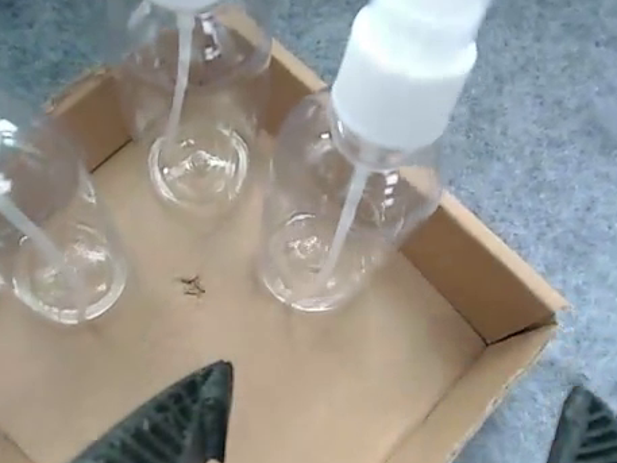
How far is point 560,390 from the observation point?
21.9cm

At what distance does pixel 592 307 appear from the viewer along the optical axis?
232 millimetres

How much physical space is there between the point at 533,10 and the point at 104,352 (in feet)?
0.747

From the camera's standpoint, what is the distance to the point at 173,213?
0.722ft

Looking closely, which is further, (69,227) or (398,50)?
(69,227)

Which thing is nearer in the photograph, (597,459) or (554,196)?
(597,459)

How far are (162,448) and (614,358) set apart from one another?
188 millimetres

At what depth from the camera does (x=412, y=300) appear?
22.1cm

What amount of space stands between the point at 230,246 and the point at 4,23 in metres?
0.124

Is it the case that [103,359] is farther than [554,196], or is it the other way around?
[554,196]

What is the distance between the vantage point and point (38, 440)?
18.9 cm

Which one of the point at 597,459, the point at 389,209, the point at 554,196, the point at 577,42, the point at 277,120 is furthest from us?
the point at 577,42

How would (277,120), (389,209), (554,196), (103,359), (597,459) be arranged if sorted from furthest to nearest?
(554,196), (277,120), (103,359), (389,209), (597,459)

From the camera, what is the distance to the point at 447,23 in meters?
0.096

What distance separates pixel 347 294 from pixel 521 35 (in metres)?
0.146

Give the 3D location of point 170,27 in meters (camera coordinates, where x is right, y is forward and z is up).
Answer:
(-0.030, 0.133, 0.044)

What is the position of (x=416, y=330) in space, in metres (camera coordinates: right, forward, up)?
(0.039, 0.218, -0.035)

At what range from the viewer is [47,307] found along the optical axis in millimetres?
180

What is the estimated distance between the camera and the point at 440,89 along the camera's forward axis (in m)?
0.106

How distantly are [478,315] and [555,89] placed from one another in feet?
0.363

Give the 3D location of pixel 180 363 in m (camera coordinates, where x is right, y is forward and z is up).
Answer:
(-0.044, 0.203, -0.045)

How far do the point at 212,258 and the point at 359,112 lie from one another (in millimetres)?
117

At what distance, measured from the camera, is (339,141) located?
0.405ft
